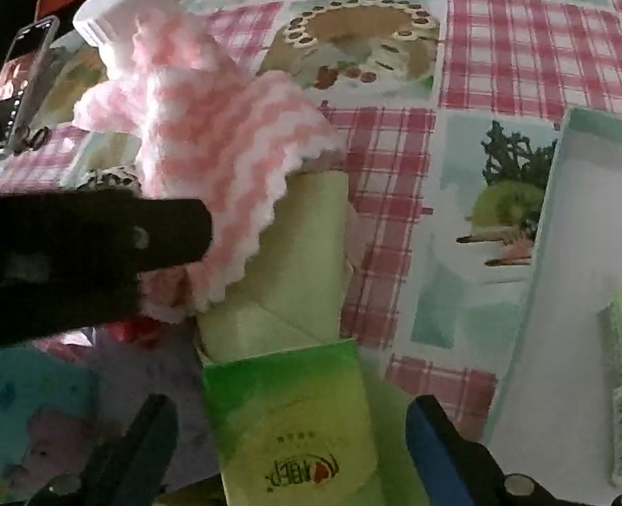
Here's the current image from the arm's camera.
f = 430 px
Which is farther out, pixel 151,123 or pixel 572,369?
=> pixel 151,123
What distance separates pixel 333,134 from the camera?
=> 6.5in
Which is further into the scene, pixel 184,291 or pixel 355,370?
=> pixel 184,291
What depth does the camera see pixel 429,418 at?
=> 3.7in
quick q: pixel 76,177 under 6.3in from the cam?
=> no
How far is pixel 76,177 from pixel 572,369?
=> 12.2in
